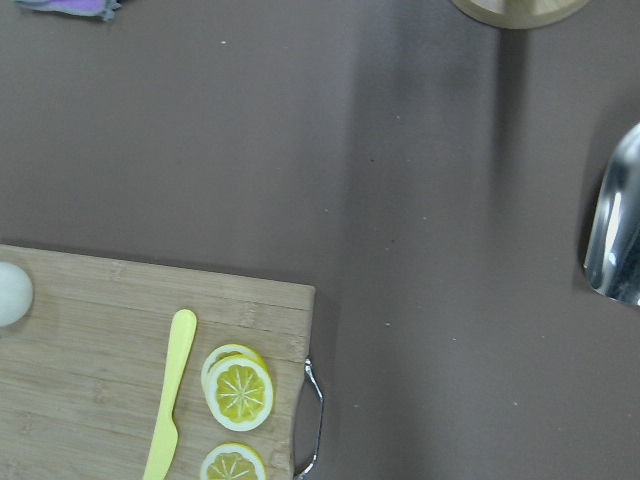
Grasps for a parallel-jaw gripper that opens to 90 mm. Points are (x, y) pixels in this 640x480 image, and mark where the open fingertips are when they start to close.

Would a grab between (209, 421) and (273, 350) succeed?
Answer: Yes

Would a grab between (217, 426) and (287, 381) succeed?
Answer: Yes

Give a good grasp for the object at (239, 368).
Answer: [[204, 410], [277, 357]]

